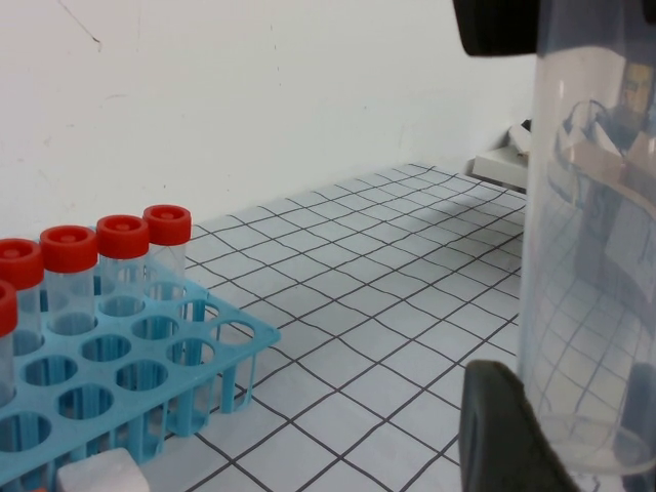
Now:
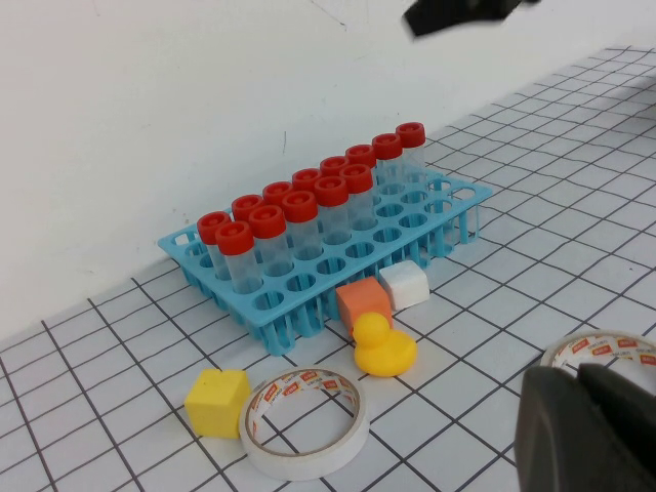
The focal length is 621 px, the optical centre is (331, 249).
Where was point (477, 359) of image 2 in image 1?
out of view
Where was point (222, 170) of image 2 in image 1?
out of view
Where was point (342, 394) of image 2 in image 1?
out of view
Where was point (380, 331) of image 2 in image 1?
out of view
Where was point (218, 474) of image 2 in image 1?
out of view
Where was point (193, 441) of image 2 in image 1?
out of view
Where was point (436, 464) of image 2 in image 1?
out of view
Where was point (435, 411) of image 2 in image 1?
out of view
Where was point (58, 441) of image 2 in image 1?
out of view
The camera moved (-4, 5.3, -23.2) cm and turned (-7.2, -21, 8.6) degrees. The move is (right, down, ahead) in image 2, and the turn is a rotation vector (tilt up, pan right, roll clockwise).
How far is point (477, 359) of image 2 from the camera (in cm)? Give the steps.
Match in image 1: out of view, so can't triangulate
Depth by eye: about 47.9 cm
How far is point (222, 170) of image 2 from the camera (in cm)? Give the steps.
Match in image 1: out of view, so can't triangulate
Depth by eye: about 67.3 cm
